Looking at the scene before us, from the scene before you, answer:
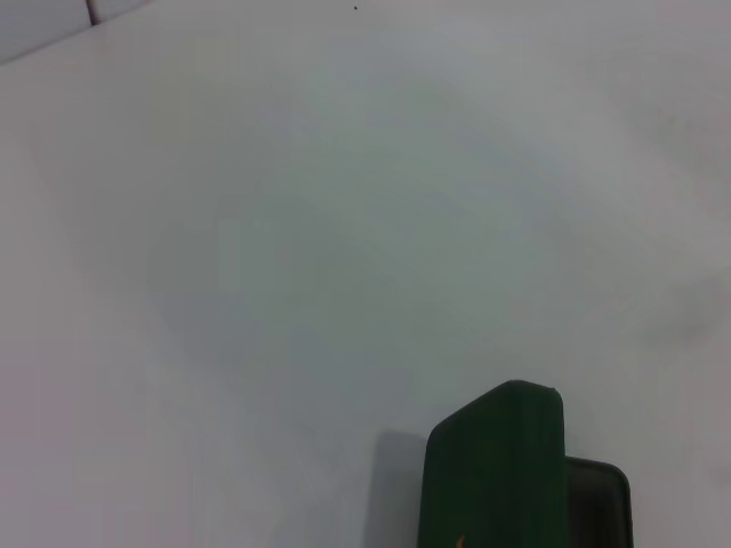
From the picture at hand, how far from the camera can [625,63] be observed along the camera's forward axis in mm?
422

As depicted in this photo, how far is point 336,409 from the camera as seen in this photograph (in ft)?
0.944

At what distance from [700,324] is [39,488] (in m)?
0.293

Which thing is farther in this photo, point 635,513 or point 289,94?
point 289,94

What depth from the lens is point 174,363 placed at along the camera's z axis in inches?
11.44

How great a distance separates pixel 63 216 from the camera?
322 millimetres

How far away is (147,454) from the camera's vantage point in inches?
10.64

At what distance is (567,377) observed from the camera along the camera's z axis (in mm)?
308

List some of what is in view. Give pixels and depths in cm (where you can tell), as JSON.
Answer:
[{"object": "lid", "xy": [497, 474]}, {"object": "dark tray", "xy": [596, 502], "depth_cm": 26.0}]

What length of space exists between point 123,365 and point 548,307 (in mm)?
190

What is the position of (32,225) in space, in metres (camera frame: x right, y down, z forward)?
(-0.147, -0.023, 0.318)

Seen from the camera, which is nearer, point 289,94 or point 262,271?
point 262,271

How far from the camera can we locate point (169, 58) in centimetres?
38.3

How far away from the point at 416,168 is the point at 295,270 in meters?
0.089

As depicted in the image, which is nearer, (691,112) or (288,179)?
(288,179)

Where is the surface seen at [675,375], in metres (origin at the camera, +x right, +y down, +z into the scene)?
(0.142, 0.044, 0.314)

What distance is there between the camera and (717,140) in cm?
39.6

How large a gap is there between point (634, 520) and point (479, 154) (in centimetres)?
19.2
